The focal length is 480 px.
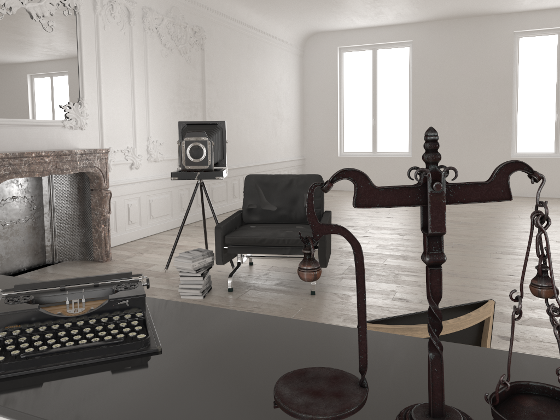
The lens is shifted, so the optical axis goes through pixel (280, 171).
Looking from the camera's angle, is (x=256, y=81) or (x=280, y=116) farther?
(x=280, y=116)

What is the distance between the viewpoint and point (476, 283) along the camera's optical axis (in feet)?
14.3

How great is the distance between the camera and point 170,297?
13.4ft

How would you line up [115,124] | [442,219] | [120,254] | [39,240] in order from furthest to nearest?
[115,124], [120,254], [39,240], [442,219]

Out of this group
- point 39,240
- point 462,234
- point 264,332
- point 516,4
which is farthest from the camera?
point 516,4

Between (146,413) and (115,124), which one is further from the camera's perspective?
(115,124)

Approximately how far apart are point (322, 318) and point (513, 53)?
29.0 ft

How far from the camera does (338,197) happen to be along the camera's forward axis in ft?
34.2

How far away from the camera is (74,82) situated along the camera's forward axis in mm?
5429

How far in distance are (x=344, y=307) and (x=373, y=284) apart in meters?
0.67

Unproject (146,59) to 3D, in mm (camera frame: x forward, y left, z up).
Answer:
(6524, 1804, 1504)

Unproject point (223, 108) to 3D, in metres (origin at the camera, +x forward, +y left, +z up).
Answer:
(8.45, 0.99, 1.11)

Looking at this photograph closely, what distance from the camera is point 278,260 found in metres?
5.26

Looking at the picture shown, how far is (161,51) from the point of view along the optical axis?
269 inches

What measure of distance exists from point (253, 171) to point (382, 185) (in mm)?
3493

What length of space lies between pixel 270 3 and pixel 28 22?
5034 millimetres

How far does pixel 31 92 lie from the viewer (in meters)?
4.93

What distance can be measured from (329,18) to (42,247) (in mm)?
7405

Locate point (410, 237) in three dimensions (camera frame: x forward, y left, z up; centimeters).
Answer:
(636, -172, -87)

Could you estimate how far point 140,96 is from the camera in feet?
21.2

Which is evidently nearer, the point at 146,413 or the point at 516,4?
the point at 146,413

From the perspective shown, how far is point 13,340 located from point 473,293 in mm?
3817

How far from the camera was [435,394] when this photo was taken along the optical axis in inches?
29.9
